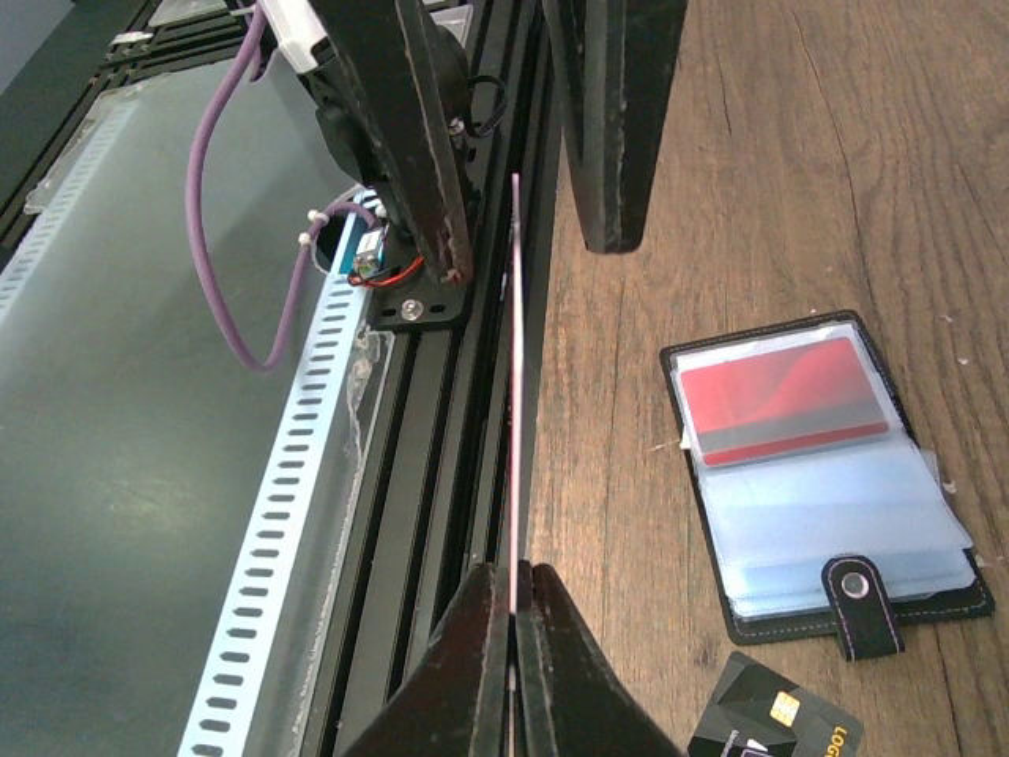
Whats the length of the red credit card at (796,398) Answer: 8.6cm.
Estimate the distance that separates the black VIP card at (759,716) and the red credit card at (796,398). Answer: 14.5cm.
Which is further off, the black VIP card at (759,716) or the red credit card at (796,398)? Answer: The red credit card.
